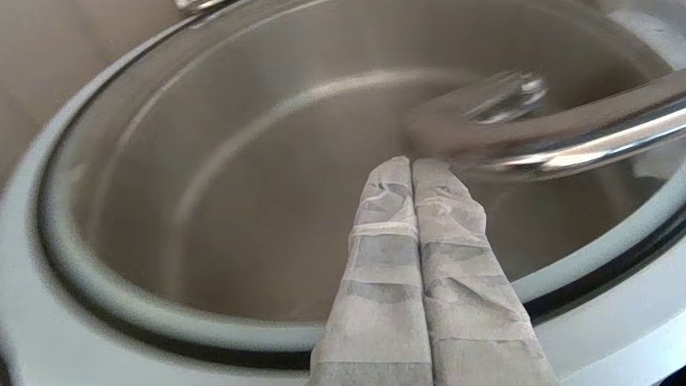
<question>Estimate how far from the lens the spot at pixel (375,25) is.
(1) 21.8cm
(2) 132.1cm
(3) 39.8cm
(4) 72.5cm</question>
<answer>3</answer>
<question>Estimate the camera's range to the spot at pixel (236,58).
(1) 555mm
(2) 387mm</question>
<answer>2</answer>
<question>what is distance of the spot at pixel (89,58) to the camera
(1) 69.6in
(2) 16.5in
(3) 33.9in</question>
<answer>2</answer>
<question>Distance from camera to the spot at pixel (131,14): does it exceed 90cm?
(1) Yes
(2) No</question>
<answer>2</answer>
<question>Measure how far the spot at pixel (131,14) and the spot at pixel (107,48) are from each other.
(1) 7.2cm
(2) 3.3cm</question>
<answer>2</answer>
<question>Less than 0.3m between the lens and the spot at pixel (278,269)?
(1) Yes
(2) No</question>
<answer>2</answer>
